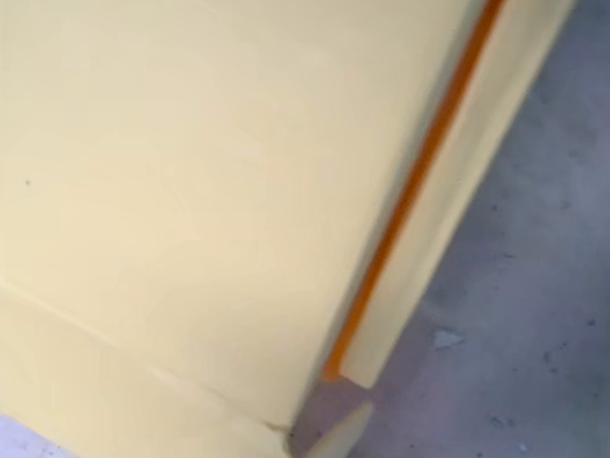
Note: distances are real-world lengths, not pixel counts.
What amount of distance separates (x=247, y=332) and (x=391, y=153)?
0.033 meters

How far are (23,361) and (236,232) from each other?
0.054 metres

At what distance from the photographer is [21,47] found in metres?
0.093

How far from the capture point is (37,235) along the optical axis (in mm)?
100

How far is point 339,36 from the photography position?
0.262 ft

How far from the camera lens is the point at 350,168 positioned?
0.270 ft

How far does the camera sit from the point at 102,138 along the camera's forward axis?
3.65 inches

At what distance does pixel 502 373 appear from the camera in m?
0.144

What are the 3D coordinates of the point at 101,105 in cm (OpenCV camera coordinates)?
(-3.0, -1.6, 9.1)

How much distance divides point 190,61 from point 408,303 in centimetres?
4.6

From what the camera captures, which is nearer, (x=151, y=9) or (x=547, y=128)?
(x=151, y=9)

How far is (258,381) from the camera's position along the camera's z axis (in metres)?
0.093

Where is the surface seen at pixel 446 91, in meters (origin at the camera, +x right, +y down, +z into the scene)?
(0.017, -0.015, 0.081)

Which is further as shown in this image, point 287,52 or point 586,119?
point 586,119

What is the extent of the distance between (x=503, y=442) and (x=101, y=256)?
104 mm

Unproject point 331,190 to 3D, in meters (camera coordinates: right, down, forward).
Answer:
(0.003, -0.004, 0.083)

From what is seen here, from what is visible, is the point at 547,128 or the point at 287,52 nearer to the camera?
the point at 287,52

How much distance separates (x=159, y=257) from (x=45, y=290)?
0.025 m

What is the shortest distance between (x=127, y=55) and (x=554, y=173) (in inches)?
3.99

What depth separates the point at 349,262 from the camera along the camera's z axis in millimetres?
85

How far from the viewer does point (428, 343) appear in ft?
0.480
